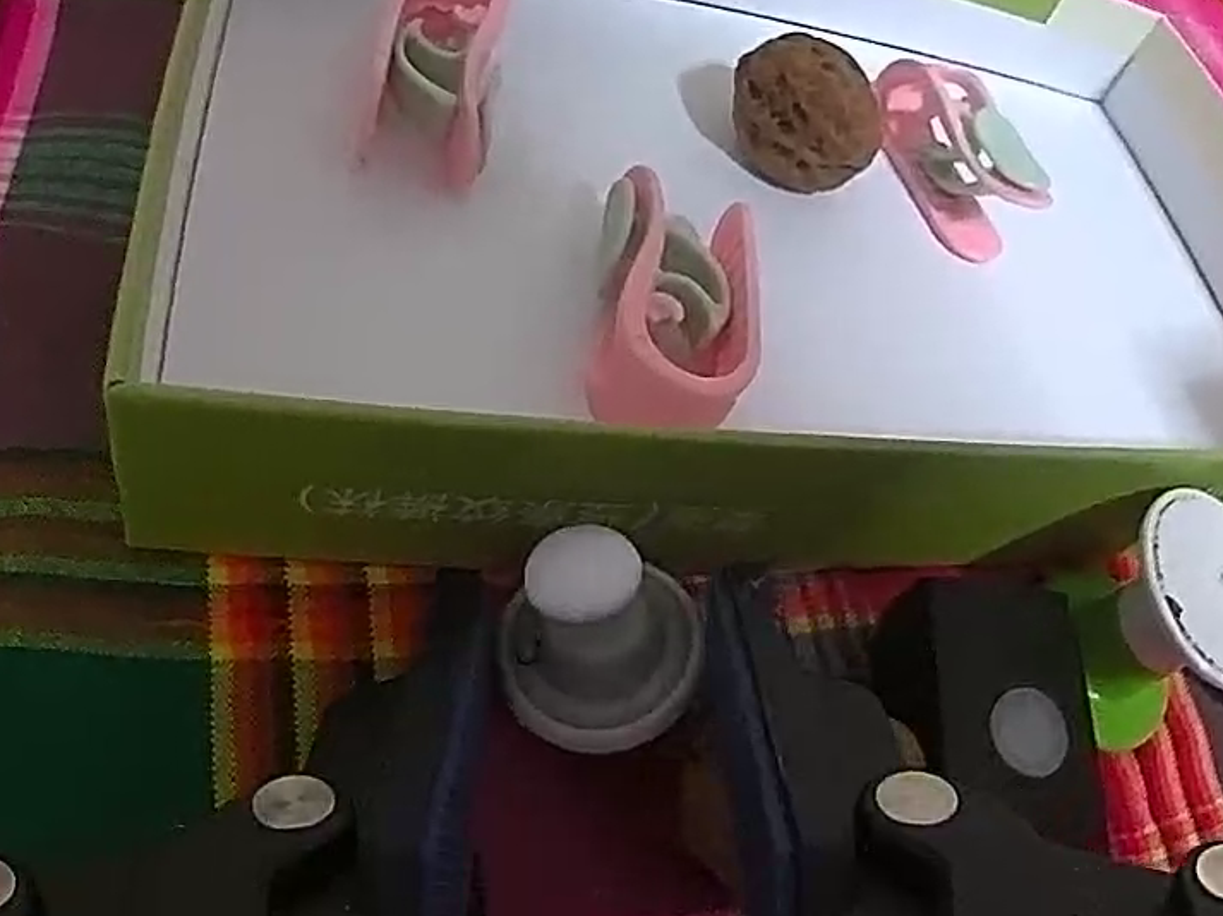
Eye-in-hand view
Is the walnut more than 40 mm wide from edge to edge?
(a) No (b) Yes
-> (a) No
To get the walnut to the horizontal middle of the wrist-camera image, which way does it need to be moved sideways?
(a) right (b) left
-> (b) left
